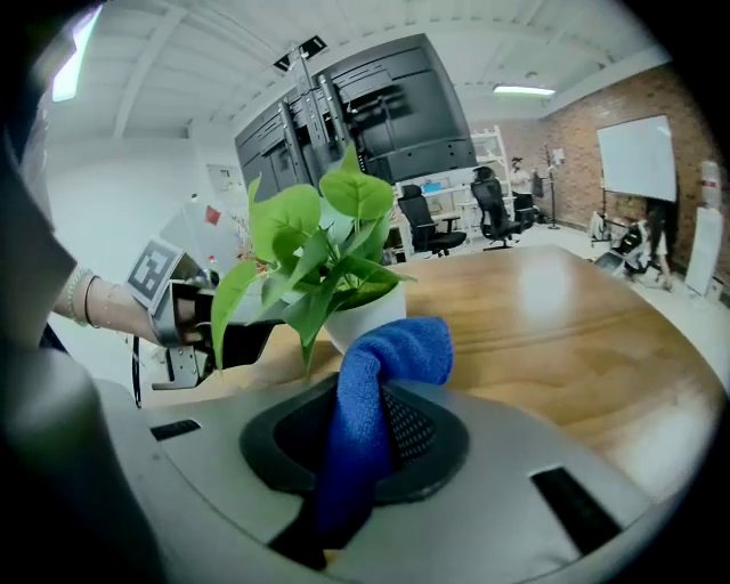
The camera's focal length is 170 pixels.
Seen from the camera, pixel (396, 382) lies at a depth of 3.5 inches.
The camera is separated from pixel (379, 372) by 3.7 inches.
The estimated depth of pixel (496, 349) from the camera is 5.7 inches.
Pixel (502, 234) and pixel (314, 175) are 80.5 inches apart.
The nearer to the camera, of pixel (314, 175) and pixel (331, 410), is pixel (331, 410).
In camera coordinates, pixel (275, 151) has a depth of 25.0 inches.
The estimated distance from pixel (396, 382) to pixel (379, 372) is 0.5 inches.
